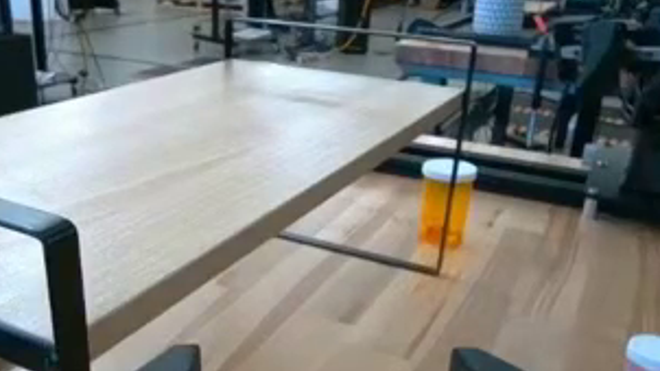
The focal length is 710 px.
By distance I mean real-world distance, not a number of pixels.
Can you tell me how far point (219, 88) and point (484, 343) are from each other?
0.804ft

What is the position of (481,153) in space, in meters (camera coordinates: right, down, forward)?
(0.170, -0.034, 0.829)

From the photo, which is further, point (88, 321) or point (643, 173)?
point (643, 173)

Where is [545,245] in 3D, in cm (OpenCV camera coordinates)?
(18.6, 5.4, 63.2)

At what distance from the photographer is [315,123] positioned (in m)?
0.407

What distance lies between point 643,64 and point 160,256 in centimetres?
50.4

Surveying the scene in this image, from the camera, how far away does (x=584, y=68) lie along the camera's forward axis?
62.4 cm

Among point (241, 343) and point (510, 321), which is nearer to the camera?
point (241, 343)

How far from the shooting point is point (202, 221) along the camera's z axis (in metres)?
0.260

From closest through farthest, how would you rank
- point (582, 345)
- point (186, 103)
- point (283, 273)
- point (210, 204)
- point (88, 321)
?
1. point (88, 321)
2. point (210, 204)
3. point (186, 103)
4. point (582, 345)
5. point (283, 273)

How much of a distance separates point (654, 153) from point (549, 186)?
3.87 inches

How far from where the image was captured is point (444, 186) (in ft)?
1.991

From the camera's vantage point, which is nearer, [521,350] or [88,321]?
[88,321]

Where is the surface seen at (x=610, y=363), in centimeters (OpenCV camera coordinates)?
(17.7, 11.4, 45.4)

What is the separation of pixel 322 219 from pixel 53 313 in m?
0.483

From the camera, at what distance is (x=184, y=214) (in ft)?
0.873

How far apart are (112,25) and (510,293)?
4.424 m

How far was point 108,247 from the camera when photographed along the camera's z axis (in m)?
0.235

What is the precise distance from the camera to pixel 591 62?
0.615m

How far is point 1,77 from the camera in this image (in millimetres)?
3080

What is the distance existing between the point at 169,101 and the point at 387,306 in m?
0.208

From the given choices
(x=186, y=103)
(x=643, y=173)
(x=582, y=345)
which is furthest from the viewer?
(x=643, y=173)

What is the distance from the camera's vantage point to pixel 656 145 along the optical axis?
691 millimetres
